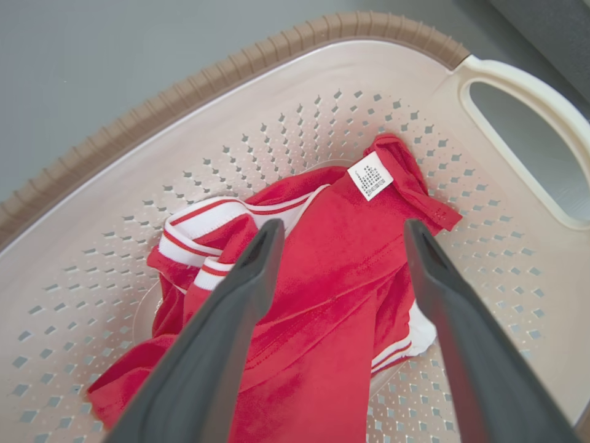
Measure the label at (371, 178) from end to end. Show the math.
True size: about 2.2 cm
Edge pixels: (360, 161), (380, 191)
Apparent size = sqrt((380 - 360)^2 + (191 - 161)^2) = 36 px
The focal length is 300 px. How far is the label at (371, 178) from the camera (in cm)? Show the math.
Distance from the camera = focal length * true size / apparent size = 300 * 2.2 / 36 = 18.3 cm
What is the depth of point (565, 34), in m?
0.23
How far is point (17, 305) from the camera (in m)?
0.12
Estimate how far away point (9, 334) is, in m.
0.12
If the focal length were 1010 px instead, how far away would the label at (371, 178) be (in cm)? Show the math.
Distance from the camera = focal length * true size / apparent size = 1010 * 2.2 / 36 = 61.7 cm
